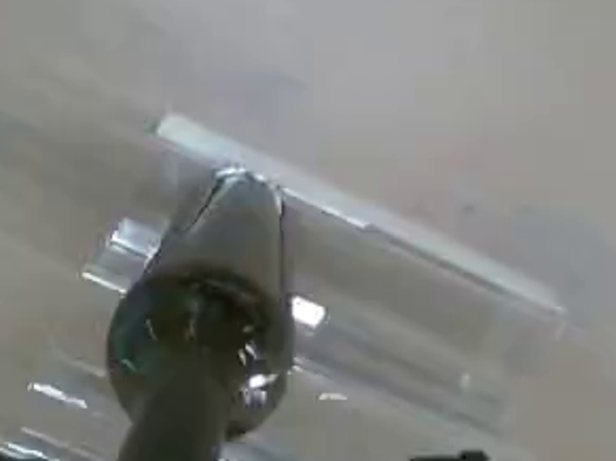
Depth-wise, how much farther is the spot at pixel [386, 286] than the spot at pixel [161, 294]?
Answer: 254 mm
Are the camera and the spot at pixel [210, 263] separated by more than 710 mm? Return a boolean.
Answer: False
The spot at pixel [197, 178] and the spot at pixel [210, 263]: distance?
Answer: 231 mm
